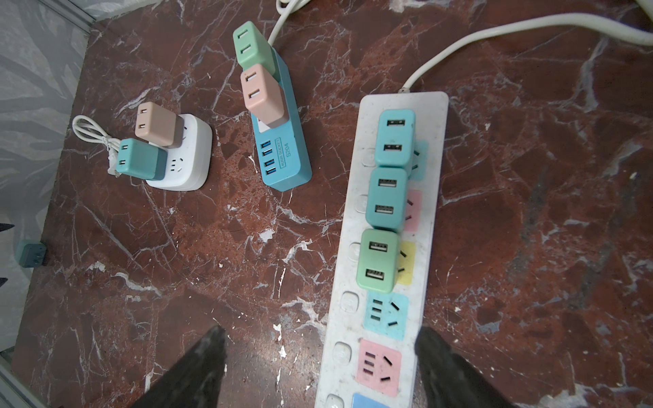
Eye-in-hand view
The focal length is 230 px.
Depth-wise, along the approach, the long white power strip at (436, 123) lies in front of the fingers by 15cm.
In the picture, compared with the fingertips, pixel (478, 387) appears lower.
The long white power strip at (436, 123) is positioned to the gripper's right.
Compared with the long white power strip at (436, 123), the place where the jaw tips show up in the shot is lower.
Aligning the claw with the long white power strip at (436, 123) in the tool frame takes 11cm to the right and 6cm up.
